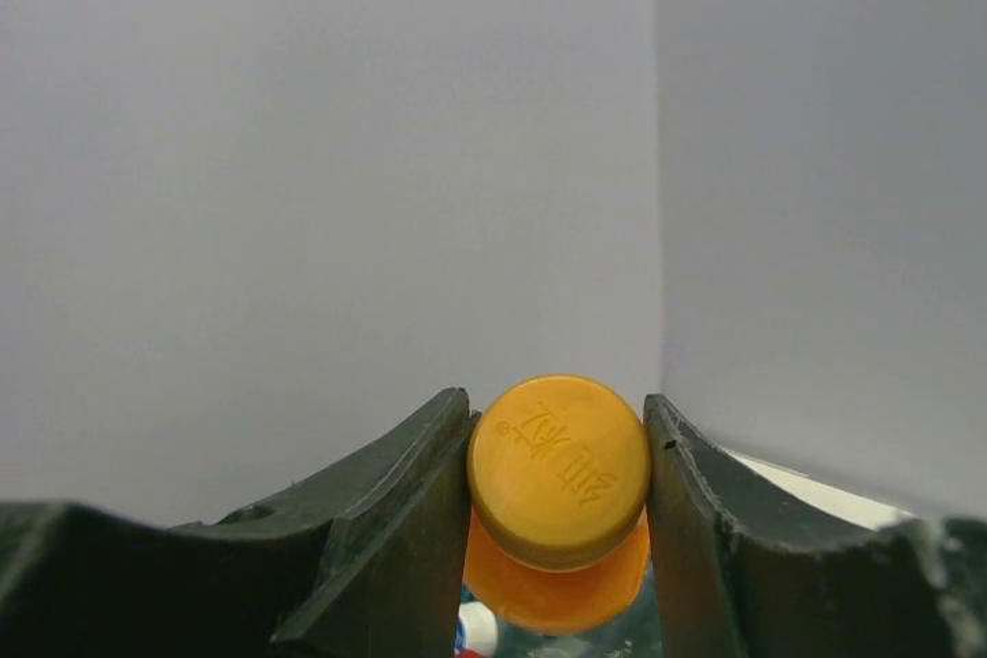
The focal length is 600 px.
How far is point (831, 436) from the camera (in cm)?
75.4
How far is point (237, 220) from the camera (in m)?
0.29
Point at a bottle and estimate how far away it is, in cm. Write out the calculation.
Position in the image: (558, 448)
Edges: (473, 502), (643, 507)
Apparent size = sqrt((643 - 473)**2 + (507 - 502)**2) = 170 px
Real size ~ 3.3 cm
Distance = focal length * real size / apparent size = 600 * 3.3 / 170 = 11.6 cm
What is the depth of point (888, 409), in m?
0.69
